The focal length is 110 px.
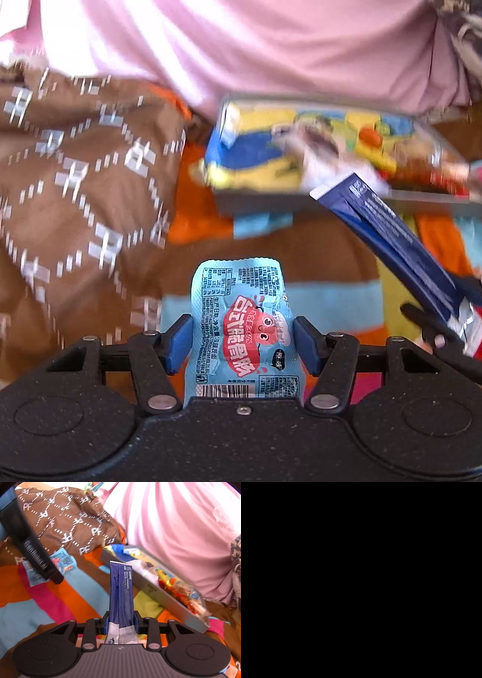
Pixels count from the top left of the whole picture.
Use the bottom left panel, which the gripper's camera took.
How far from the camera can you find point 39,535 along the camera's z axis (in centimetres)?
19.4

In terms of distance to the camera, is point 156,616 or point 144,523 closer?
point 156,616

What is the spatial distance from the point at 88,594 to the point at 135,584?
0.117 metres

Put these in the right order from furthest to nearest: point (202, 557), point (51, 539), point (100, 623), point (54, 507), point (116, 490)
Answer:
1. point (116, 490)
2. point (202, 557)
3. point (54, 507)
4. point (51, 539)
5. point (100, 623)

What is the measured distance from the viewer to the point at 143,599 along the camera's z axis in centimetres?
24.6

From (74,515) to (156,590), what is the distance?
0.340 m

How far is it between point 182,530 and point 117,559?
0.399 meters

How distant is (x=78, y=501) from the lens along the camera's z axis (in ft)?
0.962

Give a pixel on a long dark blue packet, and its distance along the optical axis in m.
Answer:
(121, 596), 0.145 m

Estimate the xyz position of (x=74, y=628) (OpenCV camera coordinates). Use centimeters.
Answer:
(-3.8, 3.3, 7.9)

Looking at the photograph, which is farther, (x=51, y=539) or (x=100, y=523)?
(x=100, y=523)

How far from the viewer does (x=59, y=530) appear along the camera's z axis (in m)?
0.239

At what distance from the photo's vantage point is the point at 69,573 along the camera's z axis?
0.218 metres

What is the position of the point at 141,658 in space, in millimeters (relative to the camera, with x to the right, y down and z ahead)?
(10, 35, 46)

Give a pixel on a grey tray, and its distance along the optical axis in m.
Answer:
(150, 588), 0.250 m

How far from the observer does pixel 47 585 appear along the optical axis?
0.574ft

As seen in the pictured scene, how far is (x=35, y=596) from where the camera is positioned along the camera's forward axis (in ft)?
0.472

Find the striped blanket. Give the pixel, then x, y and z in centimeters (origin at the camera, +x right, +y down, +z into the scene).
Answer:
(45,596), at (-13.0, 1.6, 15.7)

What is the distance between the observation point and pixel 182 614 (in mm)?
225

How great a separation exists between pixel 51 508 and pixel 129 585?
1.220 ft
